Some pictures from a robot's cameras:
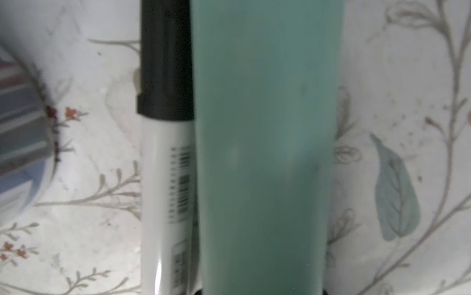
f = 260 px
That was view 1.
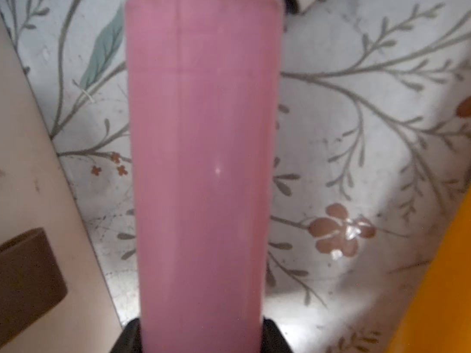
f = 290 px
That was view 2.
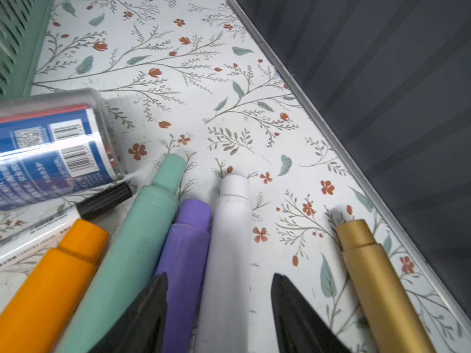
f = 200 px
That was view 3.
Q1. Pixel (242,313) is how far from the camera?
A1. 127 mm

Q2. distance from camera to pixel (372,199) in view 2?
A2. 98 mm

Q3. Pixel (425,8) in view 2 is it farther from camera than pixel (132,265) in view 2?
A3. no

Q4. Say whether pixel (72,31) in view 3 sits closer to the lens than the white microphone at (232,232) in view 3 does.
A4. no

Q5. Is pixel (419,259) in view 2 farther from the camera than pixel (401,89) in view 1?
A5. yes

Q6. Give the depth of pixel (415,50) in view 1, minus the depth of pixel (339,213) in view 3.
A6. -145 mm

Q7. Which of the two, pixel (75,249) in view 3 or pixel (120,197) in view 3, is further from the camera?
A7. pixel (120,197) in view 3

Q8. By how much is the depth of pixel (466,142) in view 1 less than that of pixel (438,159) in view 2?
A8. 24 mm

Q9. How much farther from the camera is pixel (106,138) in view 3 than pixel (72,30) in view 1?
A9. 42 mm

